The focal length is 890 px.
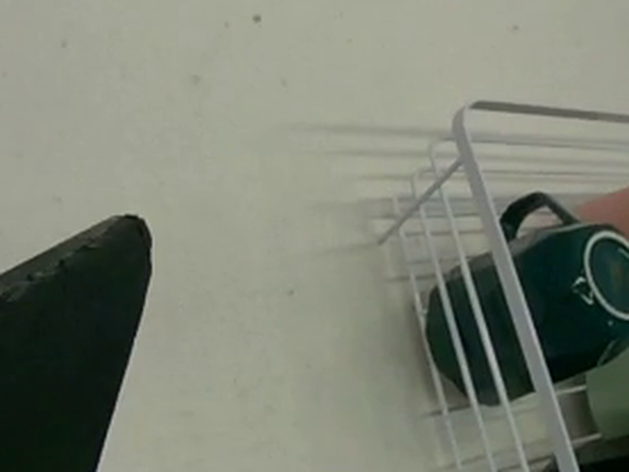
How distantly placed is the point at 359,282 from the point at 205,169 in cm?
11.1

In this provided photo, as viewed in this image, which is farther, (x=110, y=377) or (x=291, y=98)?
(x=291, y=98)

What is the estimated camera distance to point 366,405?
0.499 m

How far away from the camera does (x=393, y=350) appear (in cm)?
52.1

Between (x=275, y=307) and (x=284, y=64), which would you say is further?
(x=284, y=64)

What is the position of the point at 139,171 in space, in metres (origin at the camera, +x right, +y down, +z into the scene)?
(-0.090, -0.035, 0.482)

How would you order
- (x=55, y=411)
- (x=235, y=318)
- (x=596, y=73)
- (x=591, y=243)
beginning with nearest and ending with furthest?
(x=55, y=411)
(x=591, y=243)
(x=235, y=318)
(x=596, y=73)

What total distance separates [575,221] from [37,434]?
1.327 feet

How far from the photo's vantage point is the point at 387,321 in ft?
1.730

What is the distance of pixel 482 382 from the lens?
0.490 metres

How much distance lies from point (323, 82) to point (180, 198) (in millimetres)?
137

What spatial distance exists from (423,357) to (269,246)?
0.373 ft

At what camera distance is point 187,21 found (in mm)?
536

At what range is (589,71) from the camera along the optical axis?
736 mm

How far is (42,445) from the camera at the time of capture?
124mm

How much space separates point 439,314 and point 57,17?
267 millimetres

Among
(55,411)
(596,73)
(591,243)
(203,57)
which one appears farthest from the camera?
(596,73)

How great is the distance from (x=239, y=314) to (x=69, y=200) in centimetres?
10.3

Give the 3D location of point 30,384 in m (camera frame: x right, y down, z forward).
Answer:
(-0.035, 0.018, 0.119)

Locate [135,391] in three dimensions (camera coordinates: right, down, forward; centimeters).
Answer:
(-8.1, 7.1, 43.8)

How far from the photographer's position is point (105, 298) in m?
0.142

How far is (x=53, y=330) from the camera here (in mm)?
125

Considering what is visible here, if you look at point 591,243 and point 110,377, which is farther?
point 591,243
